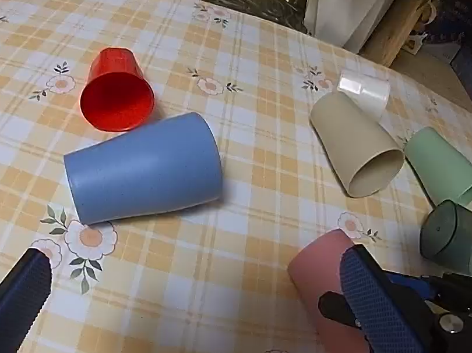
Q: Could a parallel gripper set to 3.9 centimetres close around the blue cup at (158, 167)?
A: Nope
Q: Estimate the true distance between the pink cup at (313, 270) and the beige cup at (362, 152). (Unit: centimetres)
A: The distance is about 13.3 centimetres.
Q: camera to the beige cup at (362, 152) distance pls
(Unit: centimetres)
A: Close to 31.0 centimetres.
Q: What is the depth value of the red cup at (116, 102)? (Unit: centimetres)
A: It's 34.4 centimetres away.
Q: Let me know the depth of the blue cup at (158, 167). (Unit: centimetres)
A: Around 24.1 centimetres.
